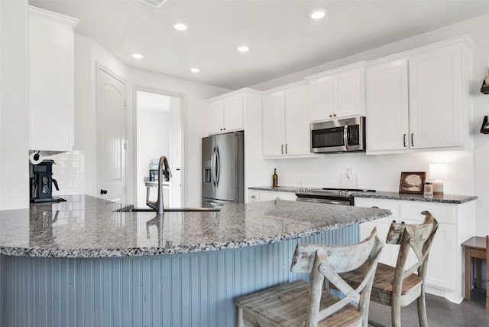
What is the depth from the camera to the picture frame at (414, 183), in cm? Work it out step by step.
Opposite edges: (399, 183), (425, 183)
True size across the line of sight: about 28.3 cm
Size in the image = 425 - 399 = 26 px
Focal length: about 290 px
Depth = focal length * true size / size in the image = 290 * 28.3 / 26 = 315.7 cm
